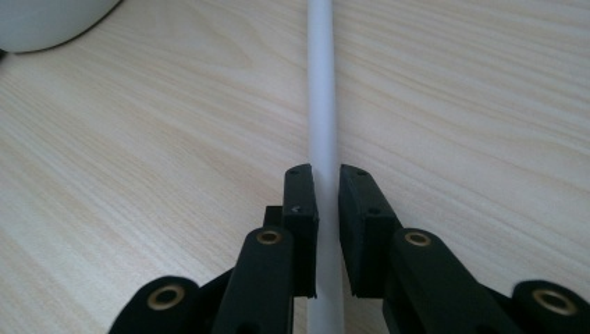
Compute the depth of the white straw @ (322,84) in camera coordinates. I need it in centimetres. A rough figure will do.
12 cm.

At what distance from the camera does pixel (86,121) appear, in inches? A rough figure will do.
6 in.

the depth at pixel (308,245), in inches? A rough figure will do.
3 in.

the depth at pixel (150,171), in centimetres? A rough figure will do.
14 cm.

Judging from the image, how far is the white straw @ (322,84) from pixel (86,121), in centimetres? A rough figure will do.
12 cm.

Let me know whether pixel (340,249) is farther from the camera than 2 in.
Yes.

